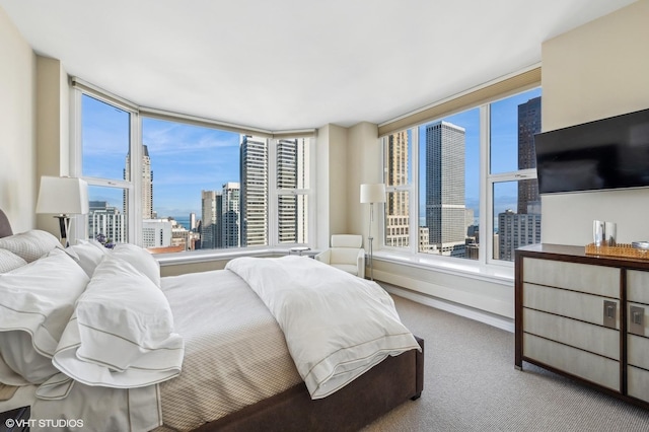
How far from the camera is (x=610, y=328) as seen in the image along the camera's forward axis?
1.66 meters

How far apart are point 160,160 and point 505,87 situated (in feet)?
14.5

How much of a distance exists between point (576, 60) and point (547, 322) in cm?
209

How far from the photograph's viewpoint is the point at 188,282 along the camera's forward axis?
85.1 inches

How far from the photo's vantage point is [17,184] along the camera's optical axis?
2.17 metres

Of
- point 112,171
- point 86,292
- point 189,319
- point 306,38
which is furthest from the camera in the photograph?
point 112,171

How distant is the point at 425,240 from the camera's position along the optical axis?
3.91 meters

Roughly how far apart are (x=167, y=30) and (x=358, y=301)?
2.45 m

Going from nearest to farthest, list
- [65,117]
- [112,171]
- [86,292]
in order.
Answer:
[86,292] → [65,117] → [112,171]

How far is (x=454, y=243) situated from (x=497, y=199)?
0.77 metres

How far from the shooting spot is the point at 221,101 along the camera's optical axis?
3.45 meters

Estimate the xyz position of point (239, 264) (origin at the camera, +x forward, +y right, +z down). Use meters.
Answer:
(2.43, -0.75, 0.43)

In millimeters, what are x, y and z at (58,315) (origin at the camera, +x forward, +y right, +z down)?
(998, -974, 366)

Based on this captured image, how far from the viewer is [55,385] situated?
0.93 meters

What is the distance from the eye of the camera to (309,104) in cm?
359

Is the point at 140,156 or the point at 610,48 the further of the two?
the point at 140,156

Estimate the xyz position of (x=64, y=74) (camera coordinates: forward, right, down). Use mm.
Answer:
(2654, -2532, -1377)

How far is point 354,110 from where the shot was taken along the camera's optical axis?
12.5ft

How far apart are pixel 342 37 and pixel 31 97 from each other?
275 cm

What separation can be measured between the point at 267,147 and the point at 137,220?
224cm

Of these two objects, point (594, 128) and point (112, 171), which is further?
point (112, 171)

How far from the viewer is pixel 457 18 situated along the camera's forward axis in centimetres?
202

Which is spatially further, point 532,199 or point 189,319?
point 532,199
